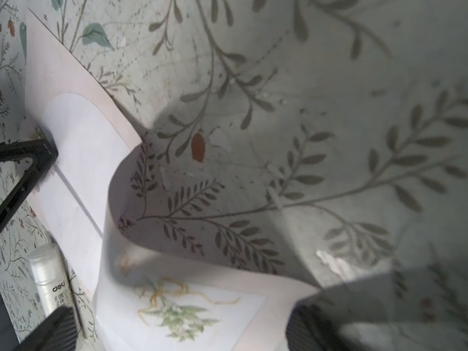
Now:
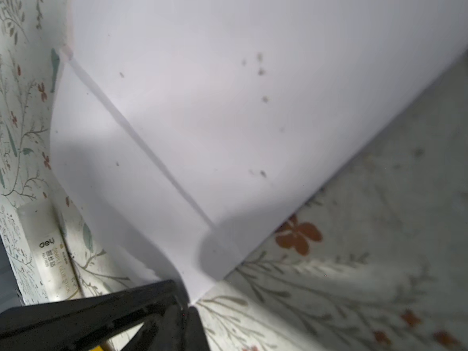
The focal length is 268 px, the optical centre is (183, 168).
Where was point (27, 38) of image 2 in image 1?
hidden
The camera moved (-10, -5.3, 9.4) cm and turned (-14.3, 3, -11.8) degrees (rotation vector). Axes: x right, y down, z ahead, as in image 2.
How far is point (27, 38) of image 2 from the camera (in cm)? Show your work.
Match in image 1: hidden, so can't triangulate
Depth ≈ 17.0 cm
